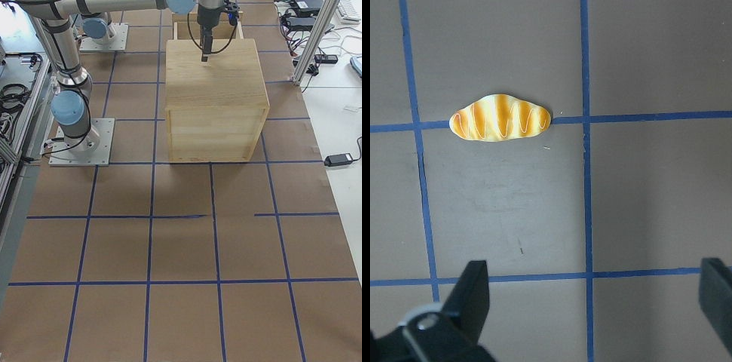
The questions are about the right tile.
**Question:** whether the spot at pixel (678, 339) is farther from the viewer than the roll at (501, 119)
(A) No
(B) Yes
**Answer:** B

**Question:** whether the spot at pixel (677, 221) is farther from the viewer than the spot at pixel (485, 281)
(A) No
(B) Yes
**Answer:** B

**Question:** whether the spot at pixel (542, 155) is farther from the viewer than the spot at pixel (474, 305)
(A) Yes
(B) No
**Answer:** A

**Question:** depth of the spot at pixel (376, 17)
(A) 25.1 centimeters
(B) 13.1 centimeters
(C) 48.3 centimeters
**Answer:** C

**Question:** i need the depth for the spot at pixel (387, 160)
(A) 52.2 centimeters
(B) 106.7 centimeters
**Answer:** A

